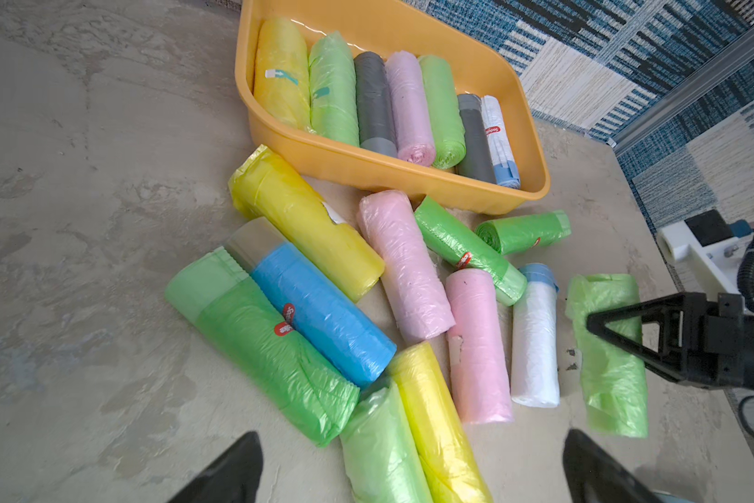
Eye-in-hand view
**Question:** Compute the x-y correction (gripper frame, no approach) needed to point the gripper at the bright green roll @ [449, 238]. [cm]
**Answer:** 3.6 to the right; 3.1 down

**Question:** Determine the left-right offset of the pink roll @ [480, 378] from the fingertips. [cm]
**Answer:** 5.6 to the right

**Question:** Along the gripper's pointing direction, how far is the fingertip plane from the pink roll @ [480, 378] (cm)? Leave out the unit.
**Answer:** 13.5

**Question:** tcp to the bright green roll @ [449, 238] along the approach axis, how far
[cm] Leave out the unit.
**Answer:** 23.5

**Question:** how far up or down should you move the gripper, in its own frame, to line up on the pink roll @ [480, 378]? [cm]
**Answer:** 11.2 down

